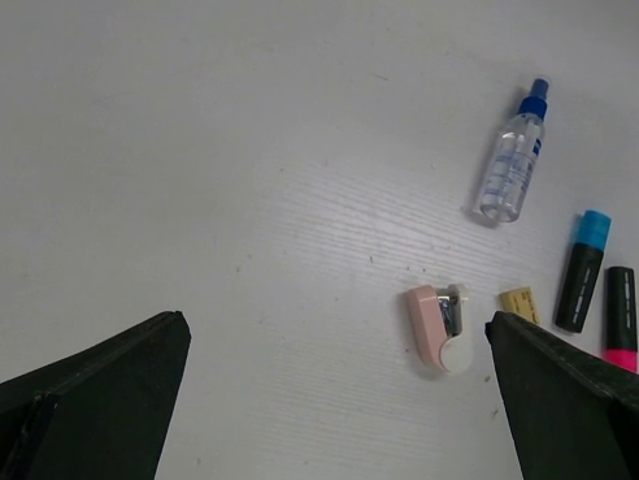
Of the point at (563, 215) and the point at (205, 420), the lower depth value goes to the point at (205, 420).
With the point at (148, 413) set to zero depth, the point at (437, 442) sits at 24.0 cm.
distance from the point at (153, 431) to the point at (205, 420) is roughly 22.0 cm
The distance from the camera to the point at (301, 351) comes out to 35.5 cm.
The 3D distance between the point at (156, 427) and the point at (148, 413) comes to 0.7 cm.
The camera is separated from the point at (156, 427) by 12.8 cm.
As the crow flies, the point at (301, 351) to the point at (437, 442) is 12.3 cm.
